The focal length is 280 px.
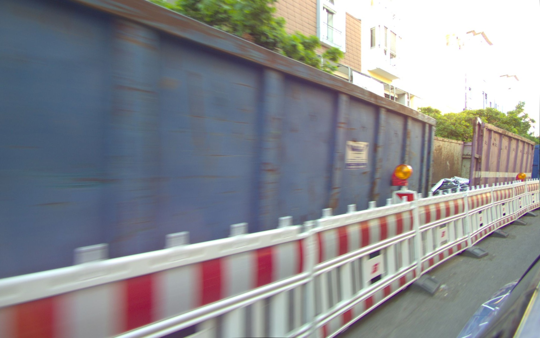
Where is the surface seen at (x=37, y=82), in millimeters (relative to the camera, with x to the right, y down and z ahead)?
(-952, -332, 1160)

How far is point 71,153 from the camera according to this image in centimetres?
126

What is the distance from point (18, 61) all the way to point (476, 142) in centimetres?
749

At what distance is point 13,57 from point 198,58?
76 centimetres

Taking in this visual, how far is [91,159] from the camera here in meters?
1.30

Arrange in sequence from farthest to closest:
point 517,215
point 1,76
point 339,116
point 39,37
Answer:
point 517,215 → point 339,116 → point 39,37 → point 1,76

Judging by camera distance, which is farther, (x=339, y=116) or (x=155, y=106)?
(x=339, y=116)

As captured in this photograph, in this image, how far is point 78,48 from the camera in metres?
1.22

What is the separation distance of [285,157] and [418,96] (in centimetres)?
2687

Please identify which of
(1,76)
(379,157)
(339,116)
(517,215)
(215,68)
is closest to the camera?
(1,76)

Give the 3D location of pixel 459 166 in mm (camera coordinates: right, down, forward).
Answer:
(8955, 25, 12934)

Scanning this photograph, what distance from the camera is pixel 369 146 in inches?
132

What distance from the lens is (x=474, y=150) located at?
6.11m

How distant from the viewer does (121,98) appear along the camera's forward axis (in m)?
1.36

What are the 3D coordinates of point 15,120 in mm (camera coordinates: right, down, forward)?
(-1010, -174, 1126)

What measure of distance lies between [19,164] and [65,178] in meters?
0.17

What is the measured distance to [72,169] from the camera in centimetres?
127

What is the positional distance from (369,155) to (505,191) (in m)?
6.37

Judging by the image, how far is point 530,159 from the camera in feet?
35.0

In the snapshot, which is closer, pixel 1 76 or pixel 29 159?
pixel 1 76

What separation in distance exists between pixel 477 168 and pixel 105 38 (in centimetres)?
826

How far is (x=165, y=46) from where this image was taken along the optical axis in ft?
4.34

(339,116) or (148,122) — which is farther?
(339,116)
